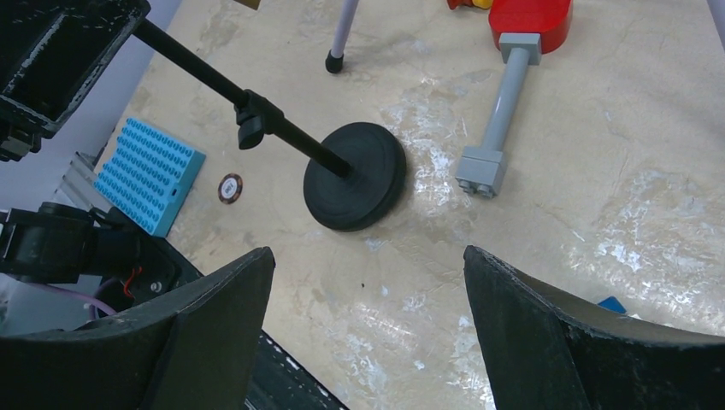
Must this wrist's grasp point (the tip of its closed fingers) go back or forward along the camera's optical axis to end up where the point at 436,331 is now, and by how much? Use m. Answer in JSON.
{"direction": "forward", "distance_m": 0.168}

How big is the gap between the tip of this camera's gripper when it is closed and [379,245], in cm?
21.1

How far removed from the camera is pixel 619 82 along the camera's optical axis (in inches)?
11.62

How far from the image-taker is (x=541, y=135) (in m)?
0.314

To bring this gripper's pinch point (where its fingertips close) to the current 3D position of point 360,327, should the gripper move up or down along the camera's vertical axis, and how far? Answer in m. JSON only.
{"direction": "down", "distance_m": 0.084}

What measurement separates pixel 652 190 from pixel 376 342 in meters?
0.252

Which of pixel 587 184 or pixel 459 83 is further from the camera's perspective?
pixel 459 83

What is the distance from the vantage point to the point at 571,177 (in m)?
0.295

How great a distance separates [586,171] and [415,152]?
0.488ft

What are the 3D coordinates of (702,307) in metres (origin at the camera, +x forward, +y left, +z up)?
(0.242, -0.219, -0.065)

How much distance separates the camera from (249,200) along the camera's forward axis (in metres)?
0.452

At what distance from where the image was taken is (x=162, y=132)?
53.4cm

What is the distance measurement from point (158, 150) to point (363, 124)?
1.077ft

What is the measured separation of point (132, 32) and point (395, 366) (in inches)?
11.97

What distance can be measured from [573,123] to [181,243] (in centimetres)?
47.1

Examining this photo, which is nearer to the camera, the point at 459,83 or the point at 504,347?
the point at 504,347

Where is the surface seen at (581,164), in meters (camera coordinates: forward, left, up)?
(0.294, -0.169, 0.036)

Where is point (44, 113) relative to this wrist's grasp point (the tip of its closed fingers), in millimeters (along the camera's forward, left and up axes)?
(33, 159, 74)

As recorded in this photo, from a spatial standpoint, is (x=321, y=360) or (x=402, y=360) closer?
(x=402, y=360)

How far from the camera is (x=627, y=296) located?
0.261m

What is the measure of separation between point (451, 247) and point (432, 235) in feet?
0.070

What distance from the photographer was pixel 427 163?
13.99 inches

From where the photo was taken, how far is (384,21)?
0.419 meters

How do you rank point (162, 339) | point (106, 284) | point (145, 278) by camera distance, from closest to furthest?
1. point (162, 339)
2. point (145, 278)
3. point (106, 284)

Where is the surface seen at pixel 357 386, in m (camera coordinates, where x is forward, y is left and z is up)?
(0.336, 0.011, -0.160)

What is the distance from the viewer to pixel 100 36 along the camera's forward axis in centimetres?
18.3

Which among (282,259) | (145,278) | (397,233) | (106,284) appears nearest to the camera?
(397,233)
